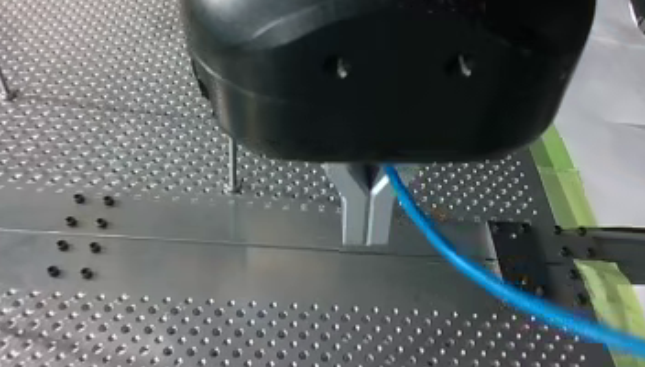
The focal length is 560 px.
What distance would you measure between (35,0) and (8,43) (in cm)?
10.4

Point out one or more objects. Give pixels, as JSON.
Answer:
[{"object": "blue cable", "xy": [484, 278]}]

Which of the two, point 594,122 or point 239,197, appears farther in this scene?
point 594,122

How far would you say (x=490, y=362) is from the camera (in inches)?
20.51

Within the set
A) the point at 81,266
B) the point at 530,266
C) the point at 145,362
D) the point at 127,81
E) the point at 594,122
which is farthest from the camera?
the point at 594,122

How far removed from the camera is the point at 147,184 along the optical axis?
61.3cm

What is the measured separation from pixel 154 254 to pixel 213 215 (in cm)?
7.4

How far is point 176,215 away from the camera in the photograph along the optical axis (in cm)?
59.0

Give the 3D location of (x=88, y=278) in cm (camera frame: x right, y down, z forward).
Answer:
(-22.2, 9.0, 52.9)

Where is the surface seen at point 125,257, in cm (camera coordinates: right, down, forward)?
(-19.4, 7.3, 54.9)

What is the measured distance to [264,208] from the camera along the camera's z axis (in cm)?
61.1

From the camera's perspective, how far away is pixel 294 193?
24.83 inches

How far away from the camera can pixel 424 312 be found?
0.549 meters

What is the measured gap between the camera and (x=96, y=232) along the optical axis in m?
0.564

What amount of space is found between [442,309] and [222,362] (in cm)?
22.0

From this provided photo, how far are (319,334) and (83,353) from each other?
208 millimetres

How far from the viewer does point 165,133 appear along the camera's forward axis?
669 mm

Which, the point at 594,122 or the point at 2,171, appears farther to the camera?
the point at 594,122
